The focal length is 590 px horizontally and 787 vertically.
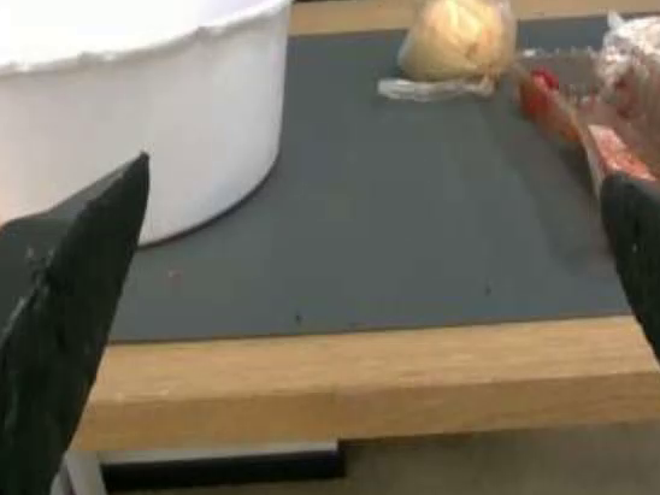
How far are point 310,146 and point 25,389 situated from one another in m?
0.332

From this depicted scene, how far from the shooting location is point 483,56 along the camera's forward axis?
448 millimetres

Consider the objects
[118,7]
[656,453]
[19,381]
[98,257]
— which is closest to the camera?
[19,381]

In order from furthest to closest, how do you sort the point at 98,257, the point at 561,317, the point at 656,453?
the point at 656,453, the point at 561,317, the point at 98,257

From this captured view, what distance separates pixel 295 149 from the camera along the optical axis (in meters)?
0.407

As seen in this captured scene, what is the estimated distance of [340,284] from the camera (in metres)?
0.300

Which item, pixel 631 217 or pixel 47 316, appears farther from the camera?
pixel 631 217

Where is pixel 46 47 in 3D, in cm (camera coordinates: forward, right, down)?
(42.1, -20.8, -11.0)

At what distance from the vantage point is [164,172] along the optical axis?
30.8 centimetres

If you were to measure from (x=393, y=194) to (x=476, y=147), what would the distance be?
7.6 centimetres

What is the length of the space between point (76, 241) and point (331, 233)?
23.7cm

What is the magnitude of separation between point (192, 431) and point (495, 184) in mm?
208

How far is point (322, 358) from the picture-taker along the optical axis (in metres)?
0.268

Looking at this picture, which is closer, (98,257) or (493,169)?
(98,257)

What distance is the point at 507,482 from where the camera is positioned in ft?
3.817

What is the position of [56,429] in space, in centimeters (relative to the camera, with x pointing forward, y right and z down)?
(9.4, -4.3, 2.2)

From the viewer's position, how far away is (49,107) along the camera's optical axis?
0.278m

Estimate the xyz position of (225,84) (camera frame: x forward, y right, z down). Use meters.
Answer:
(0.307, -0.055, -0.065)

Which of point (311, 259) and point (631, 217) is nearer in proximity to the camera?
point (631, 217)

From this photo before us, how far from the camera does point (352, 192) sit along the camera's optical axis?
1.189ft

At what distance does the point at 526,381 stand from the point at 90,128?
22.1cm

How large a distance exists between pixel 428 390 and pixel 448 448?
1029 millimetres

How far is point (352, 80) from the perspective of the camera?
0.499m
